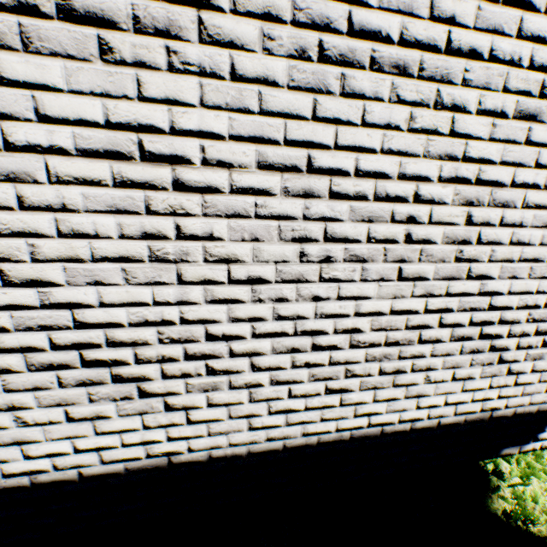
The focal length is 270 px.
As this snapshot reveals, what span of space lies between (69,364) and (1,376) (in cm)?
31

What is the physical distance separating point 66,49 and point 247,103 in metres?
0.71

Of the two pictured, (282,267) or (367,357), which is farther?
(367,357)

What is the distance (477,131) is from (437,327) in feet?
3.97

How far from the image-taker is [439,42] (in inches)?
51.6

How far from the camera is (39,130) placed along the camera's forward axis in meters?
1.11

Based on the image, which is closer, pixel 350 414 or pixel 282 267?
pixel 282 267

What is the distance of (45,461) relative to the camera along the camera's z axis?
159 centimetres

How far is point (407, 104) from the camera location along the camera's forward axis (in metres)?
1.37

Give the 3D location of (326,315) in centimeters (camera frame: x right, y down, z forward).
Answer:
(32, 26, 166)

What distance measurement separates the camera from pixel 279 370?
1.72 m

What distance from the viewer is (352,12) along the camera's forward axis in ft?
3.93

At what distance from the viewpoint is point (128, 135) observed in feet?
3.85

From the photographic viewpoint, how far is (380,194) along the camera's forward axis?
1490mm

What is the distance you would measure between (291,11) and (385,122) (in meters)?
0.64

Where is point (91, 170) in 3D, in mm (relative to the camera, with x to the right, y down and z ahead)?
(-789, -447, 1188)

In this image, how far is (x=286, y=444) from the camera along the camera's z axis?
1935 millimetres

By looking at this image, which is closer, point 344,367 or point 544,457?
point 344,367

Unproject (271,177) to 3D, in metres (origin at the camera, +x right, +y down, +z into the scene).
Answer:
(-0.01, -0.47, 1.35)

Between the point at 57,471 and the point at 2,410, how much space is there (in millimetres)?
510

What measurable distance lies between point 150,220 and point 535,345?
2882 mm

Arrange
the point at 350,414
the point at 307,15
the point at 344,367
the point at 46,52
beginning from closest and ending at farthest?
the point at 46,52, the point at 307,15, the point at 344,367, the point at 350,414

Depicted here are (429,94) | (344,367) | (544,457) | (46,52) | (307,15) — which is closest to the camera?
(46,52)
